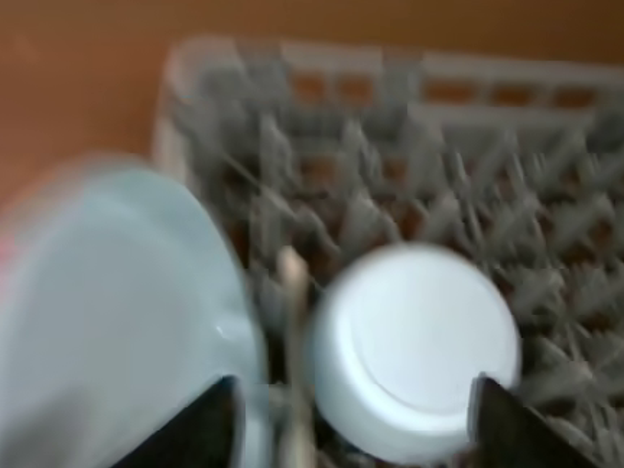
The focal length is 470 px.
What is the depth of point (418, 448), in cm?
22.3
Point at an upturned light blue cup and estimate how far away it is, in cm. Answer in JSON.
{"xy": [412, 351], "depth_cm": 22.9}
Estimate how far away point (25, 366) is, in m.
0.132
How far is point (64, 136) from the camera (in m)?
0.372
